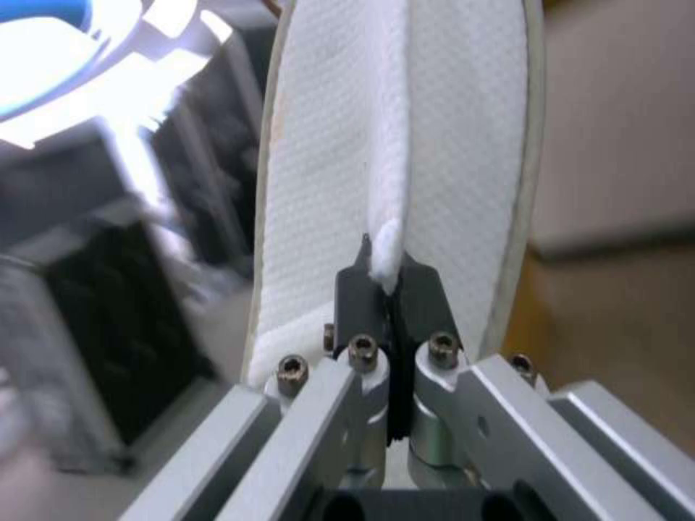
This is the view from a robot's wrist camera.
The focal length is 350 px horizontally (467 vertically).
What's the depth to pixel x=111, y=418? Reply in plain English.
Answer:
The camera depth at pixel x=111, y=418 is 1289 millimetres.
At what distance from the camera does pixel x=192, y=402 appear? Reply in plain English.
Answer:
The distance from the camera to pixel x=192, y=402 is 1523 millimetres.
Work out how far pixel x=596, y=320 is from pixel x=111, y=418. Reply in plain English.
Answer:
A string stretched from pixel x=596, y=320 to pixel x=111, y=418 would measure 1617 millimetres.
